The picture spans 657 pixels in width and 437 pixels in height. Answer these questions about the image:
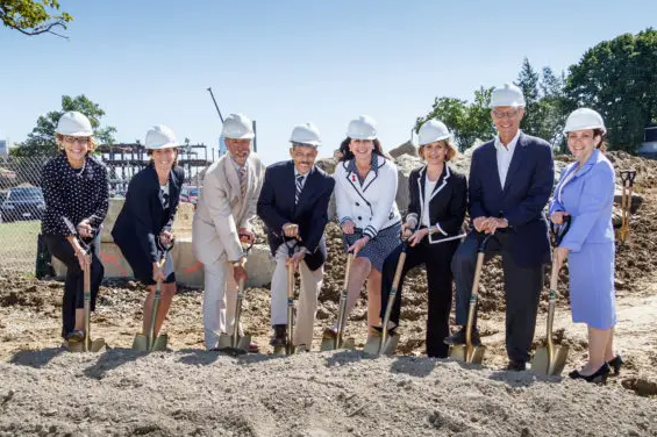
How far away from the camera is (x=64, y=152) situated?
5.24 meters

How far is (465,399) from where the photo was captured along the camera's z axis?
380 cm

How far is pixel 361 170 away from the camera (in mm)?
5187

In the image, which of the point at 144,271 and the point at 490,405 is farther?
the point at 144,271

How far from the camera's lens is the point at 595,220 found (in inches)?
172

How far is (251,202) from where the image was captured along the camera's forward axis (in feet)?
18.1

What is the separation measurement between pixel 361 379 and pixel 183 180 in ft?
7.63

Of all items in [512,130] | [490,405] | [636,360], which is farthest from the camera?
[636,360]

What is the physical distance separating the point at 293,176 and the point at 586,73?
47839mm

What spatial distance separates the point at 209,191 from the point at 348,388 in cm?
204

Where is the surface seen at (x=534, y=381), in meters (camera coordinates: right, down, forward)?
(1.23, 0.98, 4.07)

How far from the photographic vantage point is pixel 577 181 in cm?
445

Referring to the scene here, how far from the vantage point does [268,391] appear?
3.94 metres

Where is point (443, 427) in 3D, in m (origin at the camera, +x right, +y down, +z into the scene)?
(0.61, 1.11, 3.59)

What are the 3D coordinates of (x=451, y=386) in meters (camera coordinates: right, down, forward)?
(0.72, 0.98, 3.96)

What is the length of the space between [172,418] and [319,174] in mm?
2209

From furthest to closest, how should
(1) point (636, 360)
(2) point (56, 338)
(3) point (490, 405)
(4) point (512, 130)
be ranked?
1. (2) point (56, 338)
2. (1) point (636, 360)
3. (4) point (512, 130)
4. (3) point (490, 405)

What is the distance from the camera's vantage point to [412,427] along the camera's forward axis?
11.8 feet

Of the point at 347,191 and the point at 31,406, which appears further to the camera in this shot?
the point at 347,191

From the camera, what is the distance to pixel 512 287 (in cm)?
475

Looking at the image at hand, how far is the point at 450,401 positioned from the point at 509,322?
120 centimetres

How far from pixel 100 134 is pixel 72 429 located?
46.0 m

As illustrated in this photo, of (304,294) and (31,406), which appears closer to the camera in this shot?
(31,406)
